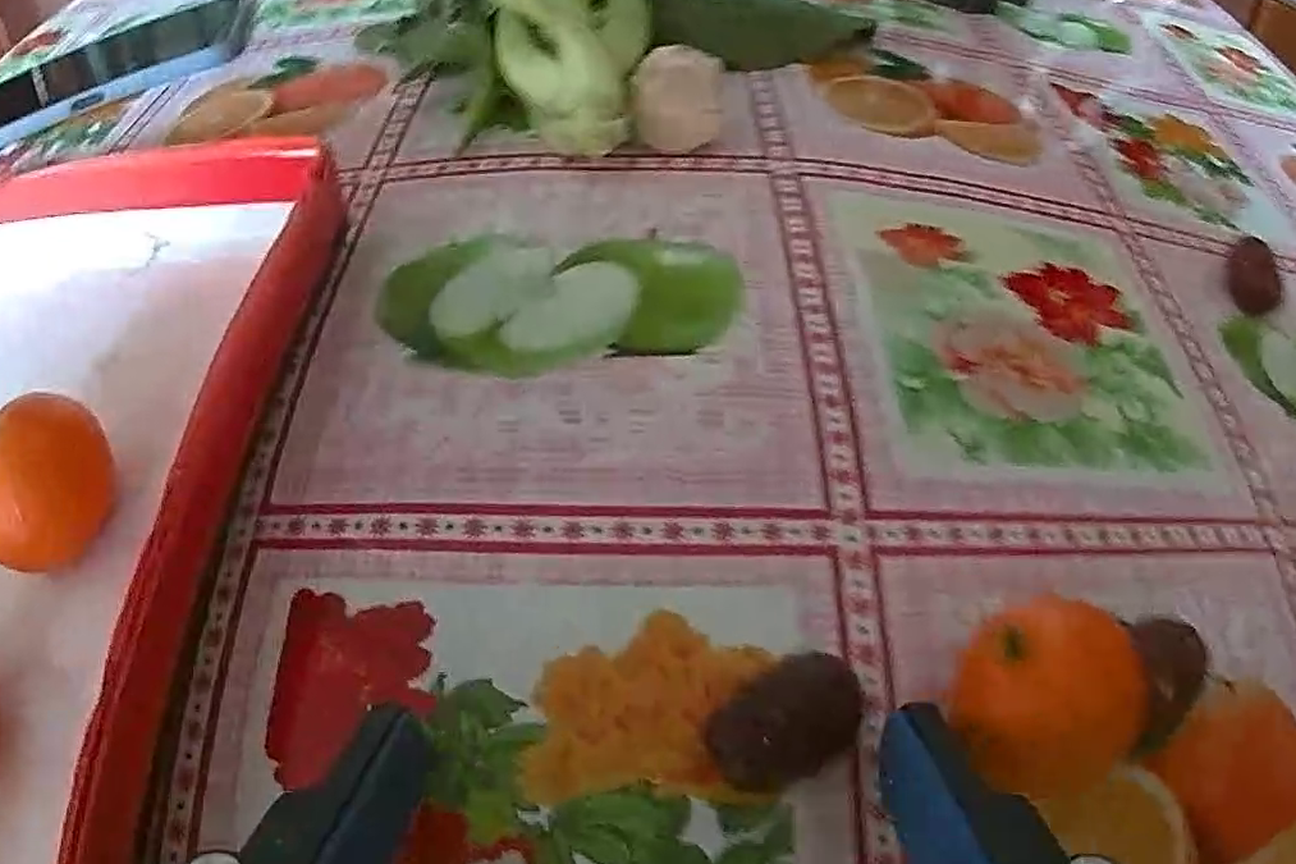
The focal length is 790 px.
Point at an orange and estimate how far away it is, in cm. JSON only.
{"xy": [39, 494], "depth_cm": 11.6}
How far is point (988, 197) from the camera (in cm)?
21.6
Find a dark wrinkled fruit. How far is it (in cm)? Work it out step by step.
Pixel: (792, 720)
Opposite edges: (718, 768), (856, 678)
Size in pixels = √((856 - 718)² + (768 - 678)²) = 165 px
Real size ≈ 2.5 cm
Depth = focal length · real size / size in pixels = 790 · 2.5 / 165 = 12.0 cm
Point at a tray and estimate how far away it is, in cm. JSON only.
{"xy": [146, 286], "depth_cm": 18.1}
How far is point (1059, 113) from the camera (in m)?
0.259
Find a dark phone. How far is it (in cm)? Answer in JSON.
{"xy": [210, 26], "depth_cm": 27.0}
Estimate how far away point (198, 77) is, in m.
0.260
